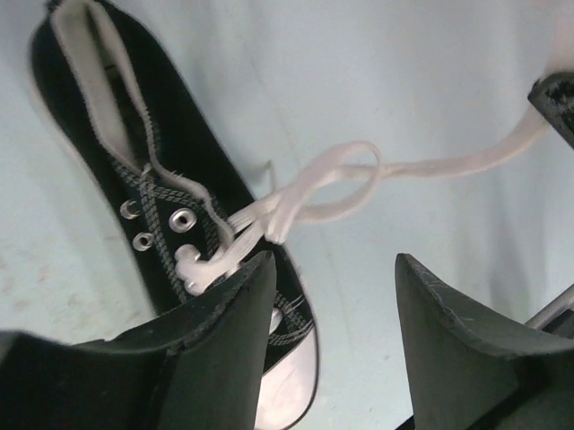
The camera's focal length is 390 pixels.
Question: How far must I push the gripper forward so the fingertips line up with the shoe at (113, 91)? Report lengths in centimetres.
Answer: 5.7cm

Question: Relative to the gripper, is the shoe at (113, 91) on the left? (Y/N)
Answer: Y

